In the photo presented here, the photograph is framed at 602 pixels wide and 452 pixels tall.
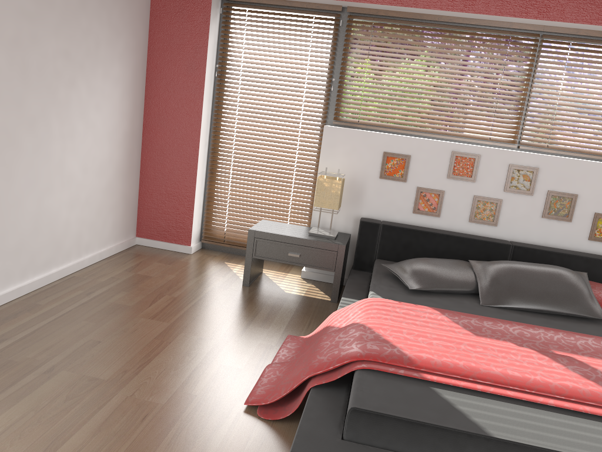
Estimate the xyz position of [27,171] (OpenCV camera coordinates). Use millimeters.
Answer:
(-1578, -314, 3007)

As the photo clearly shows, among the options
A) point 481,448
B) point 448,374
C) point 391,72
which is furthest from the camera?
point 391,72

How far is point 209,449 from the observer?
196 centimetres

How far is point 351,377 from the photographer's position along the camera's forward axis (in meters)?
2.26

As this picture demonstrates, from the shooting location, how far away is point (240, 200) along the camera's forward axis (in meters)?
4.42

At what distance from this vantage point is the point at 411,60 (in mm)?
3983

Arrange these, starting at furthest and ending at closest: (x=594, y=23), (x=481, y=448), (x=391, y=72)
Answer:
1. (x=391, y=72)
2. (x=594, y=23)
3. (x=481, y=448)

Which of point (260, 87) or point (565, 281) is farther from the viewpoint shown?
point (260, 87)

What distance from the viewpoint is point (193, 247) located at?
14.4 ft

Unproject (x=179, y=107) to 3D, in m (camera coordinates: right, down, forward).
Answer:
(-0.97, -0.95, 4.19)

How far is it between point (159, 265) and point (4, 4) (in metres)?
2.00

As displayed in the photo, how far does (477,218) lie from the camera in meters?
3.83

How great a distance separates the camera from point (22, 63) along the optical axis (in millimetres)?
2832

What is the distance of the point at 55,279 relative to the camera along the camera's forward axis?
11.2ft

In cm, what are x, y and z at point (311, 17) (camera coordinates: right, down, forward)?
(8, -162, 405)

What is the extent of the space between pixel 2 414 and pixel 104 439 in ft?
1.40

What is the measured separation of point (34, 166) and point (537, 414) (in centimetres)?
288

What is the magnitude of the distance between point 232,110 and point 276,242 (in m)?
1.29

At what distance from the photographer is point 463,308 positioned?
9.74 feet

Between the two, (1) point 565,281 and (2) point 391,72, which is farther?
(2) point 391,72

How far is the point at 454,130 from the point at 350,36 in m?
1.08

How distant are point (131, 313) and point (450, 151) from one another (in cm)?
243
